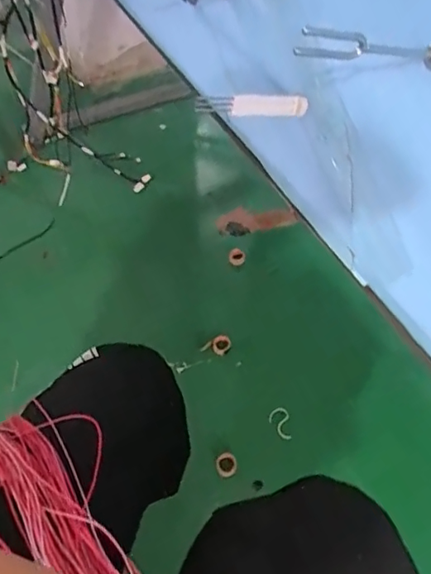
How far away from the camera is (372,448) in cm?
114.4

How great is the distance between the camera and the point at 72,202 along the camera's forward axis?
1.398 m

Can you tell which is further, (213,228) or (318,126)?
(213,228)

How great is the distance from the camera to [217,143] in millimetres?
1504

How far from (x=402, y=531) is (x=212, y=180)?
3.098 feet

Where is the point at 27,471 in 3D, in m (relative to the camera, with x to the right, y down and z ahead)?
(-0.149, 0.145, 0.434)

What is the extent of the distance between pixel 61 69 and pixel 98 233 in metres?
0.414

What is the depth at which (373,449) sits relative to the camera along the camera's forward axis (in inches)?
45.02

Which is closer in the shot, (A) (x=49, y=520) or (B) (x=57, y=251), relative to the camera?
(A) (x=49, y=520)

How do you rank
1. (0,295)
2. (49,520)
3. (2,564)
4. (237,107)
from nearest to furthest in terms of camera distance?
1. (2,564)
2. (49,520)
3. (237,107)
4. (0,295)

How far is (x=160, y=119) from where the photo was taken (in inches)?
65.72

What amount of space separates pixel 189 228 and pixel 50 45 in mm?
546

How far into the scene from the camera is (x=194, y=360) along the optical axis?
117.6cm

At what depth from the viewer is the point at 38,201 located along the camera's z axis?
1.381 metres

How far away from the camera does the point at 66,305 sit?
4.540ft

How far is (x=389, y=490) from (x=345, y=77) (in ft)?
2.909

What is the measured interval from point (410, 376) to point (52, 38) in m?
1.094

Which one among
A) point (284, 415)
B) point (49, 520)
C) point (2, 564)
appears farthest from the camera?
point (284, 415)

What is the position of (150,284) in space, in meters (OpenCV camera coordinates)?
(-0.170, -0.007, 1.391)

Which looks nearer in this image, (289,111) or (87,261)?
(289,111)

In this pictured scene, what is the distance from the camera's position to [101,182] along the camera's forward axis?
143.5 cm

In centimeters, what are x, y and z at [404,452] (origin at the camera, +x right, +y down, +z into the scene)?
(39.1, 34.2, 111.9)

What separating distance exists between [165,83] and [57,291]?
79.2cm
